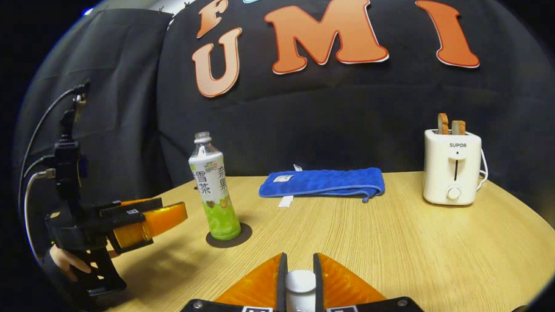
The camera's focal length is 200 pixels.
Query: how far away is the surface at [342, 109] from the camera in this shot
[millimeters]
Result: 565 mm
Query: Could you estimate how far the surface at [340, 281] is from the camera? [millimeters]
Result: 91 mm
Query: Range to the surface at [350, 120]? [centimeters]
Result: 56.3 cm
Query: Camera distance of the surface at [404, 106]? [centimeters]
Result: 46.9 cm
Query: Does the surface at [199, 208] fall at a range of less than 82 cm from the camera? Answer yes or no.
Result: Yes
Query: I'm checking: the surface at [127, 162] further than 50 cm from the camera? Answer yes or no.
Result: Yes
